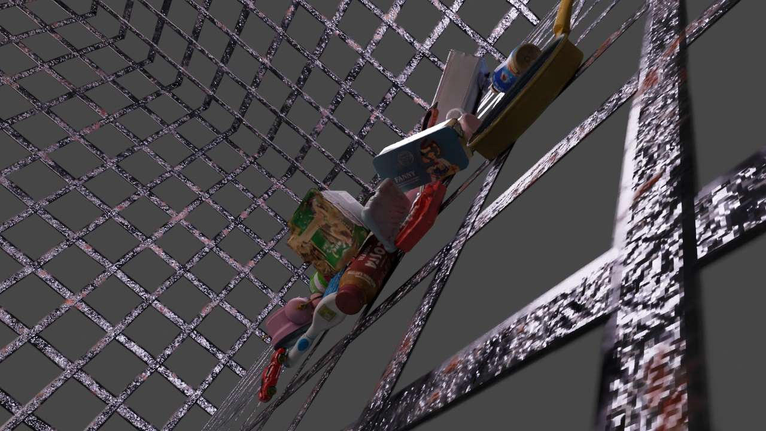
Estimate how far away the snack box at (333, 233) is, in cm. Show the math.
Edges: (352, 197), (303, 261)
Actual size ≈ 13.1 cm
Size in pixels = √((352 − 303)² + (261 − 197)²) = 81 px
Focal length ≈ 550 px
Distance = focal length × actual size / size in pixels = 550 × 13.1 / 81 = 89.0 cm
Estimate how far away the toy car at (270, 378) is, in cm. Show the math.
Edges: (279, 348), (264, 402)
Actual size ≈ 10.7 cm
Size in pixels = √((279 − 264)² + (402 − 348)²) = 56 px
Distance = focal length × actual size / size in pixels = 550 × 10.7 / 56 = 105.1 cm
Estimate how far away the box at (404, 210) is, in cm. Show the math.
Edges: (360, 213), (438, 213)
Actual size ≈ 12.7 cm
Size in pixels = 438 − 360 = 78 px
Distance = focal length × actual size / size in pixels = 550 × 12.7 / 78 = 89.6 cm
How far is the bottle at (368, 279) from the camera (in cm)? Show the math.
Edges: (382, 245), (338, 309)
Actual size ≈ 11.8 cm
Size in pixels = √((382 − 338)² + (309 − 245)²) = 78 px
Distance = focal length × actual size / size in pixels = 550 × 11.8 / 78 = 83.2 cm
